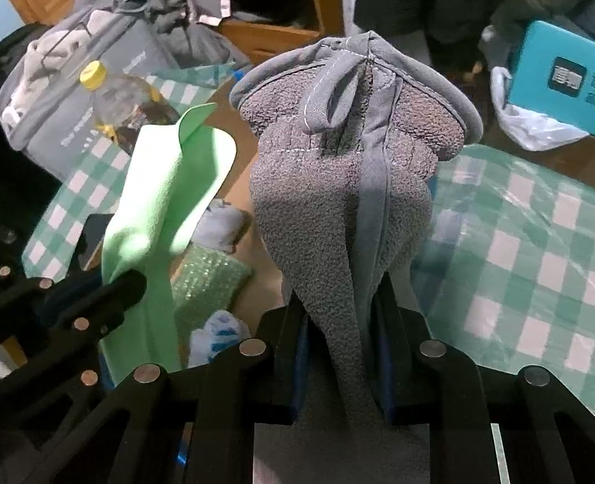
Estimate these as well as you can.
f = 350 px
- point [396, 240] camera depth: 9 cm
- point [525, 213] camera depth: 29 cm
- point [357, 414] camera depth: 9 cm
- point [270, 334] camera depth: 9 cm
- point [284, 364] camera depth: 8 cm
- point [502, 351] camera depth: 26 cm
